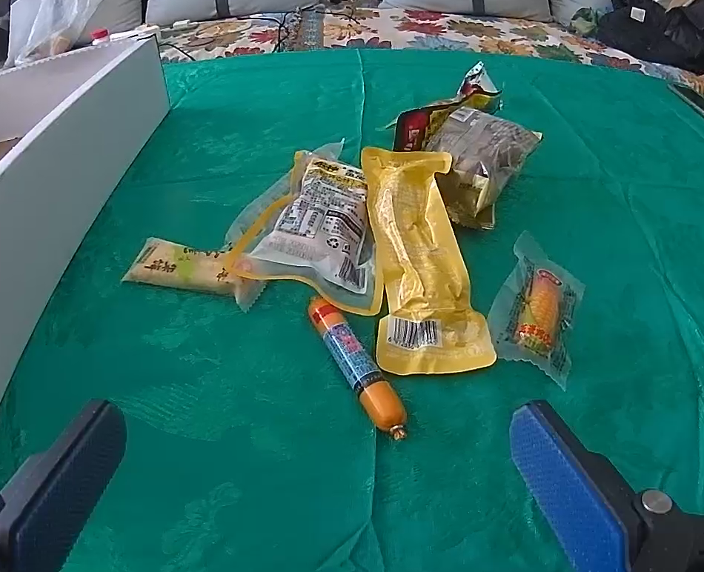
Compute the depth of the green cloth located at [236, 467] in camera coordinates. In cm, please. Answer in JSON. -> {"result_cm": 20.0}
Compute the depth of the plastic bag located at [58, 13] in camera coordinates. In cm, please. Answer in JSON. -> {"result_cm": 105.6}
Compute the depth of the dark nut bag located at [484, 150] in camera coordinates. In cm, please. Answer in JSON. -> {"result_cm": 30.4}
Compute the depth of the pale flat pack located at [180, 267] in camera coordinates. In cm, please. Answer in JSON. -> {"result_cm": 27.7}
